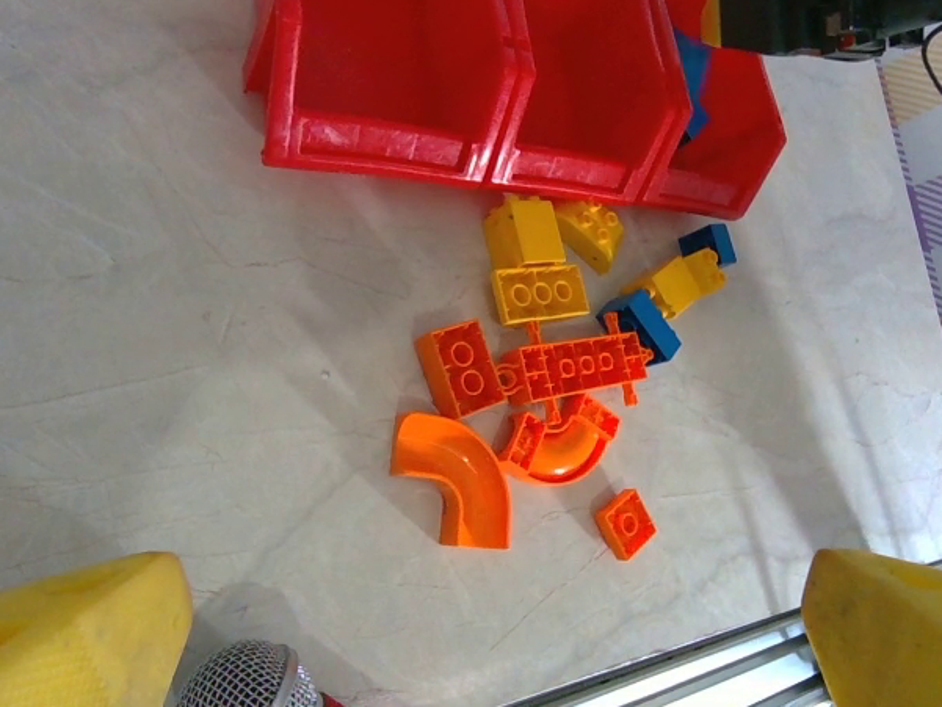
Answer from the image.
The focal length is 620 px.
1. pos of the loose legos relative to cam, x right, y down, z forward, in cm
(3.3, 0.4, 36.1)
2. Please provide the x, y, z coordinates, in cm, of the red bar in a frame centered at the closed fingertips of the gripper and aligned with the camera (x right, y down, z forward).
(-8.7, 8.6, 12.6)
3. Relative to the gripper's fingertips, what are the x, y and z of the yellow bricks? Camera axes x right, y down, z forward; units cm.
(3.0, -7.1, 27.7)
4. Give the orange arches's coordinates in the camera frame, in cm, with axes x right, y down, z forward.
(-1.7, 6.6, 31.9)
